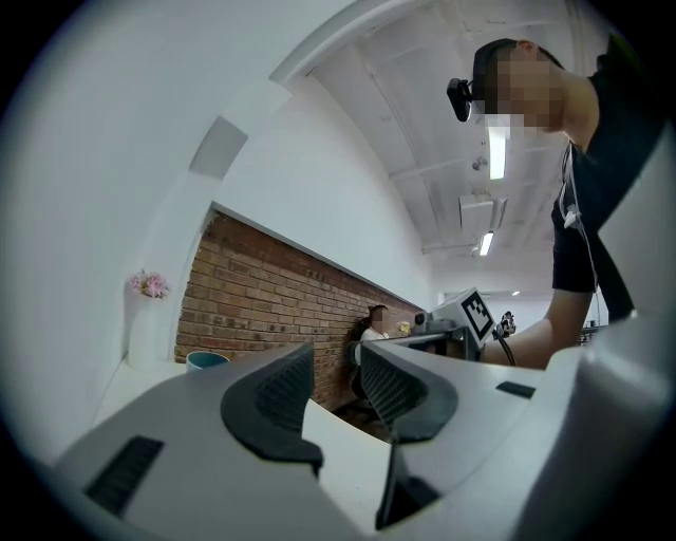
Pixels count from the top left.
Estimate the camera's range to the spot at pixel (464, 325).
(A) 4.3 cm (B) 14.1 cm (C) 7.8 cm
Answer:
B
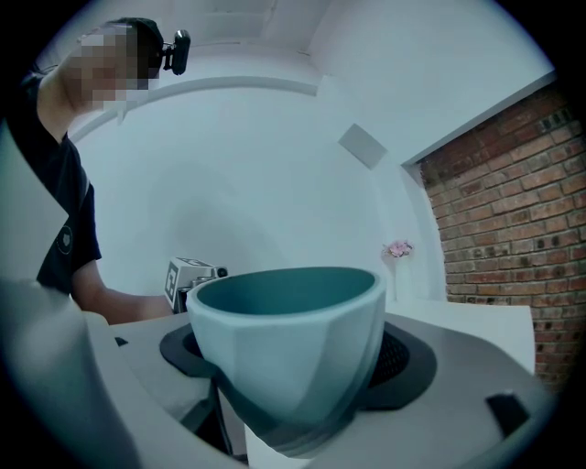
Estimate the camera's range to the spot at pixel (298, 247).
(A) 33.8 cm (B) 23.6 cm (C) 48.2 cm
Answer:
C
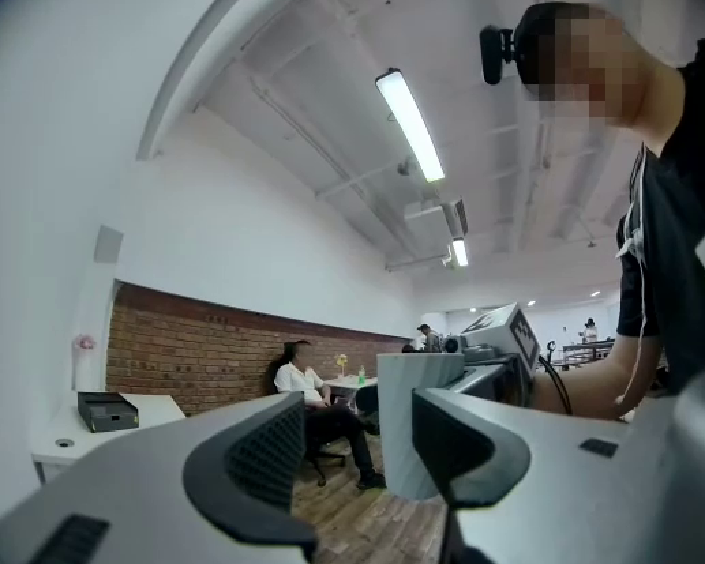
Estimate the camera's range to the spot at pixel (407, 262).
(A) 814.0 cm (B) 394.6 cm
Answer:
B
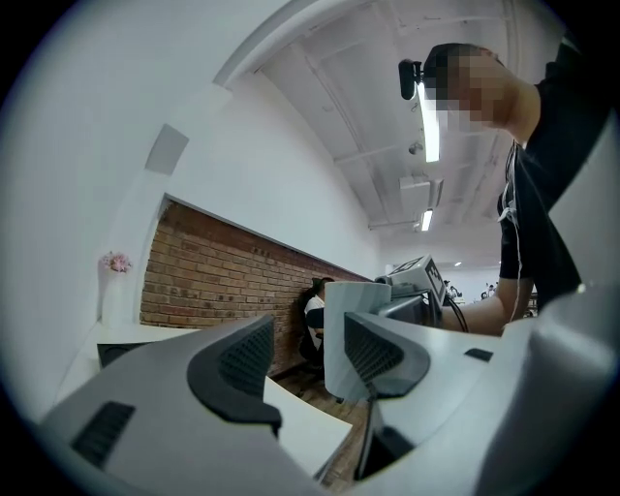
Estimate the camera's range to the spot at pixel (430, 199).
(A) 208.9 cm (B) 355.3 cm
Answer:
A
